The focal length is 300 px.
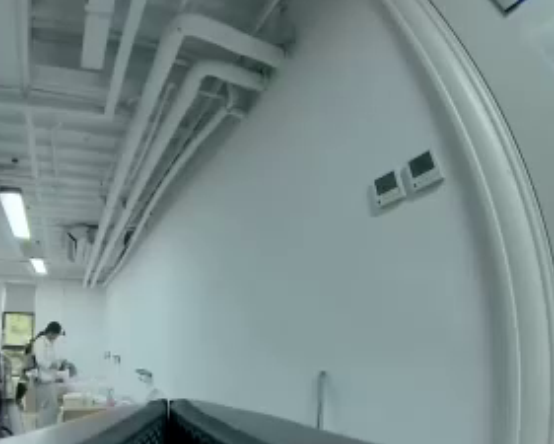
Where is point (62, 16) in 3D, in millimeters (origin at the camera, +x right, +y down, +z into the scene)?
(-1017, -1146, 1137)

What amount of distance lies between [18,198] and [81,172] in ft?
2.223

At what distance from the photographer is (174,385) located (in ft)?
6.842

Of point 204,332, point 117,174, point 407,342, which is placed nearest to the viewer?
point 407,342

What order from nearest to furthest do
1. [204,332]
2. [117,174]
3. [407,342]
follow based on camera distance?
[407,342]
[204,332]
[117,174]

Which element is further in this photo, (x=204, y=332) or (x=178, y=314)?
(x=178, y=314)

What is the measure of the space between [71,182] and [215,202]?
1.879m

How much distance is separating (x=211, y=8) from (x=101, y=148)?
1.536m

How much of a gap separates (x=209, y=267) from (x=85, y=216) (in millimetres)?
2525

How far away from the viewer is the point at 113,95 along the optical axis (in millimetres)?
1349

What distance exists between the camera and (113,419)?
0.071 meters

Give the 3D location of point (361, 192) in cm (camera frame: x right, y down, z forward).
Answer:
(27.0, -9.4, 99.5)

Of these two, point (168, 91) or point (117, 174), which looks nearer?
point (168, 91)

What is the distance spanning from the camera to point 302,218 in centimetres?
121.1

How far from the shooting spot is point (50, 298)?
3.803m

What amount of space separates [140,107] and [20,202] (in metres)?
1.836

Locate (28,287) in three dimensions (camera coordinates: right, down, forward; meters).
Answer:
(-4.020, 1.056, 3.658)

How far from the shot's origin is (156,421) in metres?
0.080

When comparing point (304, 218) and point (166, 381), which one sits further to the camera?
point (166, 381)

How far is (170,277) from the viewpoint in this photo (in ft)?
7.894

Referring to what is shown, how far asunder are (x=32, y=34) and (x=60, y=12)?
8.97 inches

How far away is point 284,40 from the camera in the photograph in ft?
4.431

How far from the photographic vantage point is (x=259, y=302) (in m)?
1.370
